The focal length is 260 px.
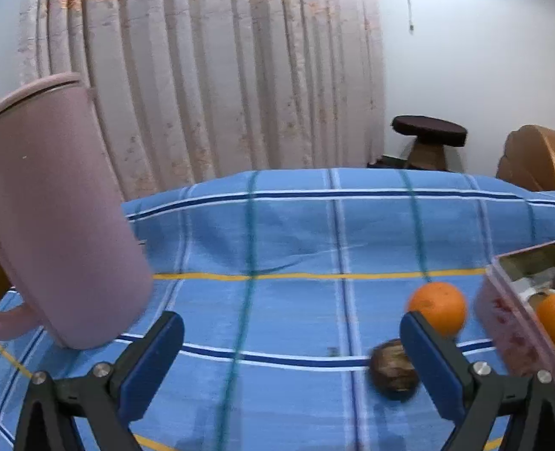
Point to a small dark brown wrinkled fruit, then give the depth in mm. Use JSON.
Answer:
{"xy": [392, 368], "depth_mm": 123}

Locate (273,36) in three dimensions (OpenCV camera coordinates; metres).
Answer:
(-0.030, -0.854, 0.949)

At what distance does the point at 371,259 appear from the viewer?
0.219m

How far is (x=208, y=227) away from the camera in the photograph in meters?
0.255

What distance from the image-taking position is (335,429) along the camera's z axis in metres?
0.112

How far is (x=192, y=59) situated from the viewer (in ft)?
2.558

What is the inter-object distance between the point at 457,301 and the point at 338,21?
1.899 metres

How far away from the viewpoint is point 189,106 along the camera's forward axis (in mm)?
850

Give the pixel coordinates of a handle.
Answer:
[15,322]

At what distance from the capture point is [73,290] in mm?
152

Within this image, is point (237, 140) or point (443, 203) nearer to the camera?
point (443, 203)

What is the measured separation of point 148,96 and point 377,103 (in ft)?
6.220

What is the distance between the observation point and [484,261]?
19.6 centimetres

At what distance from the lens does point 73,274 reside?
0.494ft

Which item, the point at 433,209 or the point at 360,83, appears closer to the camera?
the point at 433,209

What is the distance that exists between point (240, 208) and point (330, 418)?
19.4cm

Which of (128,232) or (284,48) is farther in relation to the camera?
(284,48)

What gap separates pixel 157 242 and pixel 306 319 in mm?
186

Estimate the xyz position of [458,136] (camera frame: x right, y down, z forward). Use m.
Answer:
(1.274, -0.662, 1.460)
